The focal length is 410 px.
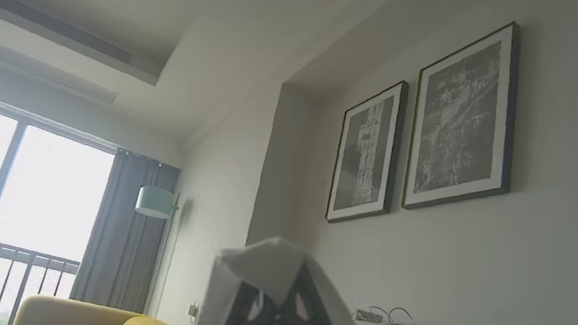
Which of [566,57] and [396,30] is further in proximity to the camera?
[396,30]

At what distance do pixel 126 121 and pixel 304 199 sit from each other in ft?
6.259

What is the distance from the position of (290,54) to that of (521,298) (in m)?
1.824

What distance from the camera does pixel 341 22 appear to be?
215.4cm

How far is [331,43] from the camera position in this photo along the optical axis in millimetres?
2176

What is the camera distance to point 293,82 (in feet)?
8.098

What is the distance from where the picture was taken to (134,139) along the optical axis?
3.389 m

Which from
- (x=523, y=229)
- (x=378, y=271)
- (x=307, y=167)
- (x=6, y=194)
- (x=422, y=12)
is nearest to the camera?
(x=523, y=229)

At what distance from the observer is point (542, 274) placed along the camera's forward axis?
1074 millimetres

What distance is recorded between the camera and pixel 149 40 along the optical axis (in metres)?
2.577

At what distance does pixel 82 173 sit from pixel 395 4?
9.006 feet

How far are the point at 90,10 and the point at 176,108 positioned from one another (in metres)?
0.965

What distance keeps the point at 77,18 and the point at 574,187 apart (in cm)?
264.7

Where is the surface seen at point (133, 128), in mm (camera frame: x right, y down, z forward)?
(-1301, -281, 3407)

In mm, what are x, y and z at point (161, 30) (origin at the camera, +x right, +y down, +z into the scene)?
(-762, -781, 2479)

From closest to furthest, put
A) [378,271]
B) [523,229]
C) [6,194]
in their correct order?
[523,229] → [378,271] → [6,194]

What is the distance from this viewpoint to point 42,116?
305.9cm

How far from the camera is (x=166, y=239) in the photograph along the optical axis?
3272mm

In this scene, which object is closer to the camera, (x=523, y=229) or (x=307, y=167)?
(x=523, y=229)

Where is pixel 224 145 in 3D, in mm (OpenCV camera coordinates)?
(-454, -117, 2884)

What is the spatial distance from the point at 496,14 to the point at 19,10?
2596mm

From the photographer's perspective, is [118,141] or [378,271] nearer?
[378,271]

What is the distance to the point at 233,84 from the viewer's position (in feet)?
9.271
